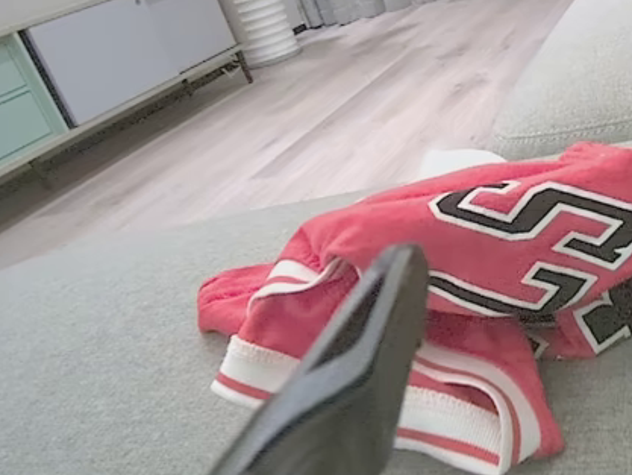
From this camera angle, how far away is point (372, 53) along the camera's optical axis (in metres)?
3.090

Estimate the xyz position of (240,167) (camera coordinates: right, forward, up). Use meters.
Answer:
(-0.193, 2.208, 0.192)

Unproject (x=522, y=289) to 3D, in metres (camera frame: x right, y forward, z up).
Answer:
(0.065, 0.238, -0.017)

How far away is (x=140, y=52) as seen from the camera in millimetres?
2857

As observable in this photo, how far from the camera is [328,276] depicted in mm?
277

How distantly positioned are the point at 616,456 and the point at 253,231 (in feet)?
1.163

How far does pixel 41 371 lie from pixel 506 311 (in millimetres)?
302

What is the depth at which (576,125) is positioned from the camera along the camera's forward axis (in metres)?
0.633

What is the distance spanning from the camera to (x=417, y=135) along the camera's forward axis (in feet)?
6.254

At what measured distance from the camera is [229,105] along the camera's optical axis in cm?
305.7

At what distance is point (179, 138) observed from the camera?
2.783 m

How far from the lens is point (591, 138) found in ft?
2.041

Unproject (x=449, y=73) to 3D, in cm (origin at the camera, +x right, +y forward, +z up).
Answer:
(41.0, 238.9, 52.6)

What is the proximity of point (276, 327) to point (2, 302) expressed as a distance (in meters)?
0.374

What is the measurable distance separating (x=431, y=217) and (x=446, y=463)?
0.086m

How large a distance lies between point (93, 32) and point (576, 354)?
2.653 meters

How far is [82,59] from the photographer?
2.655 meters
